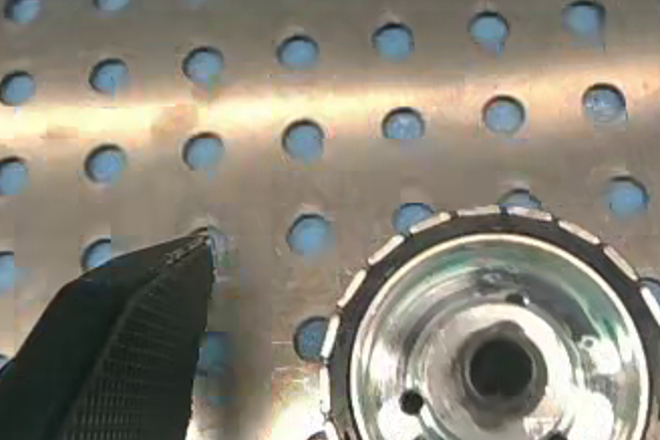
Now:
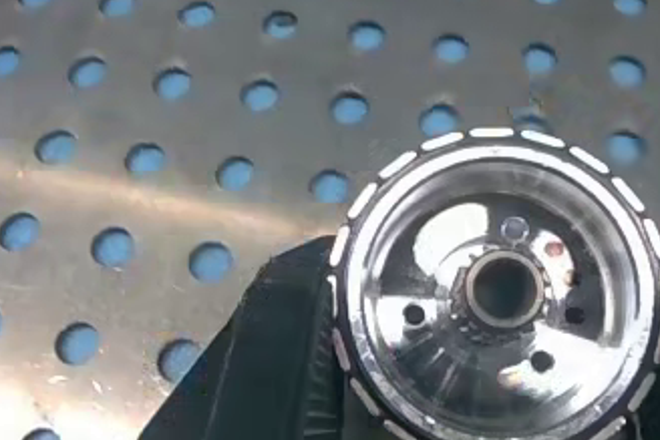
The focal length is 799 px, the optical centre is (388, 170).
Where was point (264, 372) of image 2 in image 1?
on the gripper
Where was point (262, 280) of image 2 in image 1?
on the gripper
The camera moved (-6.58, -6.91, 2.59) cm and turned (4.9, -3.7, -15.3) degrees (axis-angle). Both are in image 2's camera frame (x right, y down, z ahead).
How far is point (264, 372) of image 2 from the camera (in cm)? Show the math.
Same point in image 1: it moves with the camera, so can't triangulate
Depth ≈ 7.1 cm
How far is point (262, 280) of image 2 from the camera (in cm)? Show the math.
Same point in image 1: it moves with the camera, so can't triangulate
Depth ≈ 8.7 cm
